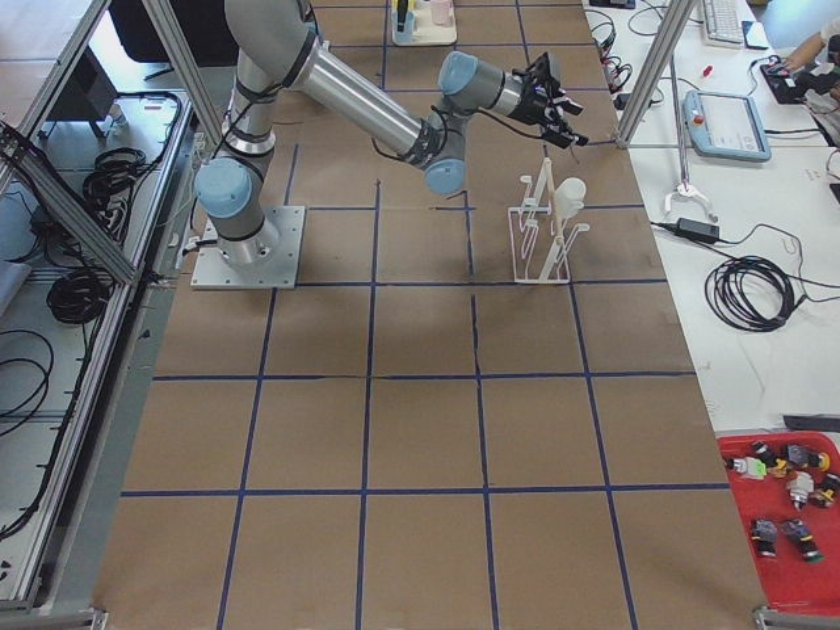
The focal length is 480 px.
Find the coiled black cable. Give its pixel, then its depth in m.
(725, 293), 1.241 m
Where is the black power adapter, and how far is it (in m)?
(696, 229), 1.328 m
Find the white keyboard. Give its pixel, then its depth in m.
(723, 28), 1.764 m
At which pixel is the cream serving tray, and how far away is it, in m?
(428, 32), 1.687 m
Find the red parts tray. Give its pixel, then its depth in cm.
(786, 483), 99.9 cm
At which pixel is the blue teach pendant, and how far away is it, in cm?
(714, 124), 151.9 cm
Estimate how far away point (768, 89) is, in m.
1.64
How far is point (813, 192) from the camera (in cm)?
140.2
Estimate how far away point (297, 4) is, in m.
0.76
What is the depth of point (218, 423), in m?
1.01
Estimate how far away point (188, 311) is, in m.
1.15
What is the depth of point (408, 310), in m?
1.15
